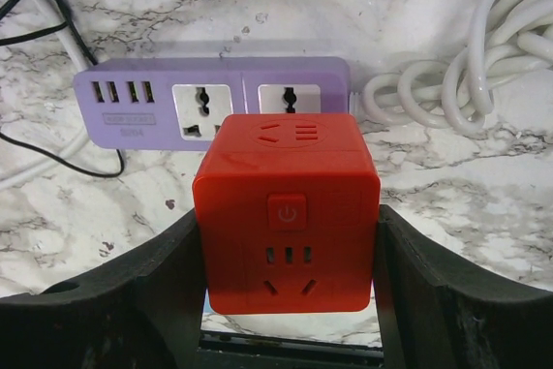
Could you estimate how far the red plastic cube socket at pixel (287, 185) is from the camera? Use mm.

116

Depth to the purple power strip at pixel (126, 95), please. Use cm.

21.7

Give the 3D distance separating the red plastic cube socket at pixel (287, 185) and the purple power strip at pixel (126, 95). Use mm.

149

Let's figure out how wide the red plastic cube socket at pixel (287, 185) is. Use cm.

5.8

